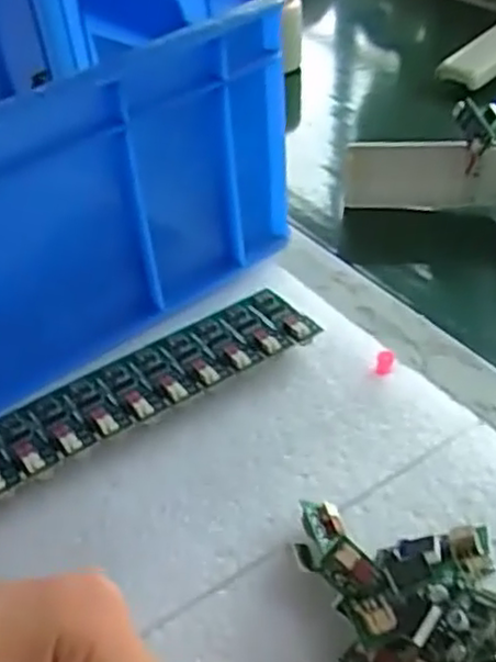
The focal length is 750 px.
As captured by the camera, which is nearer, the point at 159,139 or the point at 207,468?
the point at 207,468

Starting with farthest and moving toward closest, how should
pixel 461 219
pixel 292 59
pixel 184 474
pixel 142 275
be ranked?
pixel 292 59 → pixel 461 219 → pixel 142 275 → pixel 184 474

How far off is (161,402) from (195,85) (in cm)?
13.4

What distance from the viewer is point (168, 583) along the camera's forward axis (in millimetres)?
252

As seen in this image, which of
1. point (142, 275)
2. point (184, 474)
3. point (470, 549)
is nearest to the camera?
point (470, 549)

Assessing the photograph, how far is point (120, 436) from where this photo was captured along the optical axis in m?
0.299

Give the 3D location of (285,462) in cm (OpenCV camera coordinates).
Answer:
(1.5, 5.2, 29.1)

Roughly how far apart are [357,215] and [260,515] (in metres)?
0.290

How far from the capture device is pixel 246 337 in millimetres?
335

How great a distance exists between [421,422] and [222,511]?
3.54 inches

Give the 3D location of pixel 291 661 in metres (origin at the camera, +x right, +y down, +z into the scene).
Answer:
(0.014, 0.103, 0.225)

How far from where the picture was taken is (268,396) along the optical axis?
32.2cm

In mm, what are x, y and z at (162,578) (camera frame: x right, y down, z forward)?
(-30, 86, 254)

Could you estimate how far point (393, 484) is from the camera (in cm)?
27.8

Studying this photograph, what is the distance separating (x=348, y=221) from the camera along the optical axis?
51.6 centimetres

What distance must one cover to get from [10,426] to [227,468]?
0.093m

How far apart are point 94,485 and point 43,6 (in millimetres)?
347

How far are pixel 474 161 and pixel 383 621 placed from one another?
12.98 inches

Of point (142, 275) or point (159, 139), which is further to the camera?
point (142, 275)

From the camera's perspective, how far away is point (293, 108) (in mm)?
725

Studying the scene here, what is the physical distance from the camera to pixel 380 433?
29.9 centimetres

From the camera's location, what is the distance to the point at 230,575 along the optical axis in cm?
25.3

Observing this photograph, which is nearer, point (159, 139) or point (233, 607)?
point (233, 607)
